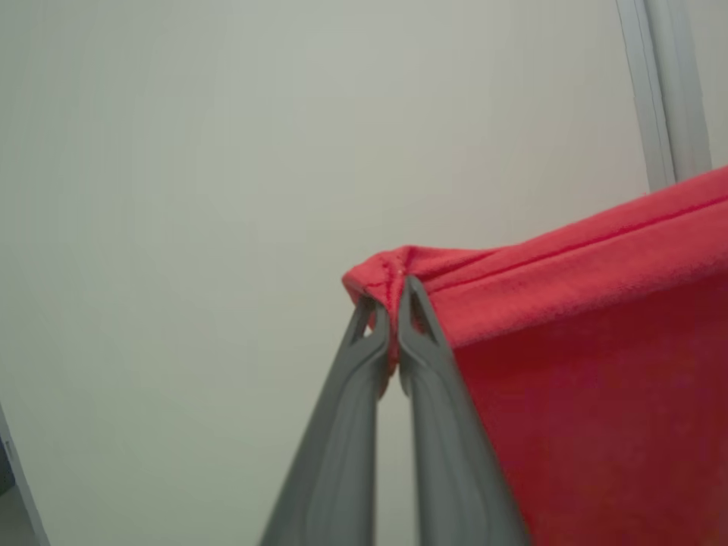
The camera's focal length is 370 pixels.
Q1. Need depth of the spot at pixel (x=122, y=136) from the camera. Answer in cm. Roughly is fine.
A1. Its depth is about 49 centimeters.

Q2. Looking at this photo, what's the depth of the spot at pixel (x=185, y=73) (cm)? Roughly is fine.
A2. It's roughly 46 centimeters from the lens.

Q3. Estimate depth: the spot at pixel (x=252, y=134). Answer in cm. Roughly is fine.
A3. Approximately 46 centimeters.

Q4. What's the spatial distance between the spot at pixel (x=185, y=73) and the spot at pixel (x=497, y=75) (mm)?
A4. Best guess: 375 millimeters.

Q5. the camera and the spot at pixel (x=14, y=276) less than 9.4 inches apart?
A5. No

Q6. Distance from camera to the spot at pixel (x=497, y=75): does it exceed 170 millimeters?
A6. Yes

